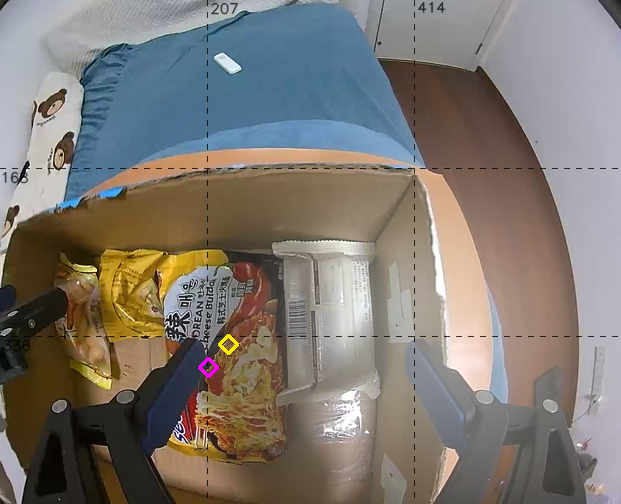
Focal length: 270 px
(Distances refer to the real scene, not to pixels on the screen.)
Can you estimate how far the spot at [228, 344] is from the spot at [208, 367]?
2.2 centimeters
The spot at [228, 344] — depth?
15.6 centimeters
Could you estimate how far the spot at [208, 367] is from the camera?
15.2 centimeters
